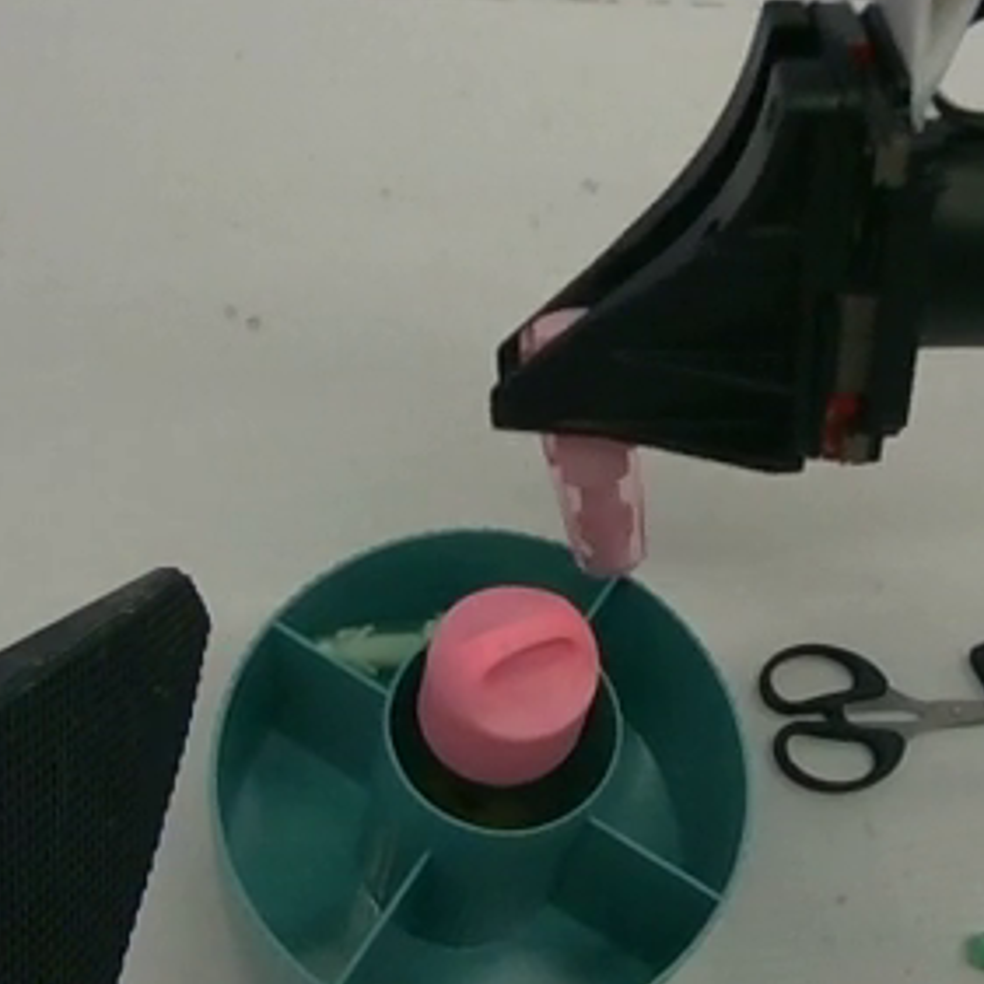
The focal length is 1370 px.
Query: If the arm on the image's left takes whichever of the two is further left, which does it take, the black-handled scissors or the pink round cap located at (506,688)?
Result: The pink round cap.
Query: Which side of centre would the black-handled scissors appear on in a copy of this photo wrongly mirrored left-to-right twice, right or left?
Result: Right.
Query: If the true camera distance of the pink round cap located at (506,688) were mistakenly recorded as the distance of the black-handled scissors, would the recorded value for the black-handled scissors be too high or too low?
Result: Too low.
